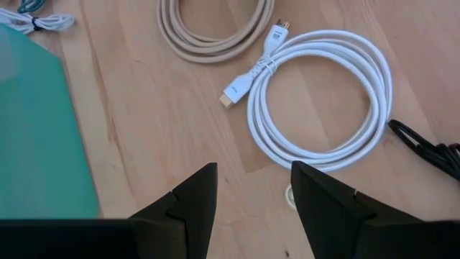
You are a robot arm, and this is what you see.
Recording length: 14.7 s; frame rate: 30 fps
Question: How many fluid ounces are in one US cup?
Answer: 8 fluid ounces

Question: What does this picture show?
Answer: A black gripper is held above several coiled or bundled cables, with a flat-looking teal object at the left edge.

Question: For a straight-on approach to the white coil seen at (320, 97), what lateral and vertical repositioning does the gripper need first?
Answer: Shift 85 mm right and 2 mm up.

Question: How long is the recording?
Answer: The recording is 14.7 seconds long.

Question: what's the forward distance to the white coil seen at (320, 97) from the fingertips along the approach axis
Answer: Approx. 149 mm.

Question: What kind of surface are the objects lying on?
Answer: They are lying on a light brown wooden surface.

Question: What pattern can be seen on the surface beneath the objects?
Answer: It has a wood grain pattern with visible lines between boards.

